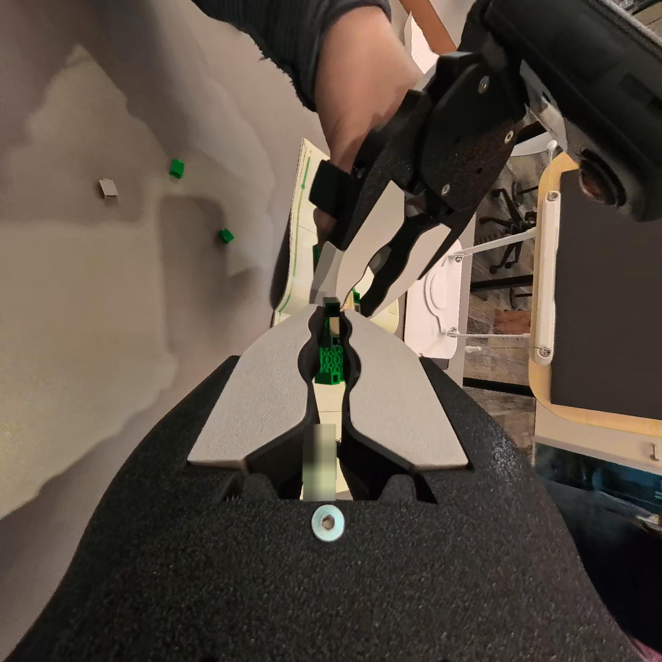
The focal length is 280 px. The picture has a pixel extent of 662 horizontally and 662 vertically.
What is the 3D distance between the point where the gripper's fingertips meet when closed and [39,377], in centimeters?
19.2

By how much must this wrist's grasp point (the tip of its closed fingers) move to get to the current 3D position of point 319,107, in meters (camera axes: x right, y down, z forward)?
(-0.007, -0.115, 0.011)

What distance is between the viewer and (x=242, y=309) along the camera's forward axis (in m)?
0.263

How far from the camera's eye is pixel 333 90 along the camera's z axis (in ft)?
0.474

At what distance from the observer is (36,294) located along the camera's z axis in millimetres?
176

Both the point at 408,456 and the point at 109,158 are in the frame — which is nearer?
the point at 408,456

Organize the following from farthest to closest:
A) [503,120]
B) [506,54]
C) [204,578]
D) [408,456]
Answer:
1. [503,120]
2. [506,54]
3. [408,456]
4. [204,578]

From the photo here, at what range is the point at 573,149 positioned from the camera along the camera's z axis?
0.113 meters

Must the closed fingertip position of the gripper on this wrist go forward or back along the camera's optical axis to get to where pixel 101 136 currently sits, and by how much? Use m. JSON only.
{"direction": "forward", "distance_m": 0.052}

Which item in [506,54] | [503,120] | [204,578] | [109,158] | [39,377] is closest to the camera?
[204,578]

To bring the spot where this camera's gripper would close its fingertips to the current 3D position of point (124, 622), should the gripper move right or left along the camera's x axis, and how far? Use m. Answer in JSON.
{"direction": "left", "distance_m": 0.029}

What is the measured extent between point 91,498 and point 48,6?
1.063 ft

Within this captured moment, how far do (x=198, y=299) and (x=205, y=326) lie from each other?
0.024m

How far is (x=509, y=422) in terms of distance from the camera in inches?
103.62

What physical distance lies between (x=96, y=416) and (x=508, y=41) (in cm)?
30.8

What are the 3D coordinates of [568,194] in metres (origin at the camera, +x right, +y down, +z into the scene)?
(0.293, -0.168, 0.342)

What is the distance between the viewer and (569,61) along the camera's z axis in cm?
9.8

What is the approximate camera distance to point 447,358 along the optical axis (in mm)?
513

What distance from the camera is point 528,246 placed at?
9.823 feet

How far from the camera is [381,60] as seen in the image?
0.454 ft

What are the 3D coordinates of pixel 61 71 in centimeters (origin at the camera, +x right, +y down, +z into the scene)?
(-17.7, -17.0, 18.2)

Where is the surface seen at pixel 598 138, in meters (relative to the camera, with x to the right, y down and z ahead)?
(0.091, -0.065, 0.094)

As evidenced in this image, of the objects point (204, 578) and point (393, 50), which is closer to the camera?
point (204, 578)

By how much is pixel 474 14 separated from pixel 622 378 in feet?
1.178

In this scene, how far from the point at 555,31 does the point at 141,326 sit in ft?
0.895

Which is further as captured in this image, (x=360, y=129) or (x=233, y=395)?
(x=360, y=129)

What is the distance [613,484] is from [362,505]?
179.24 inches
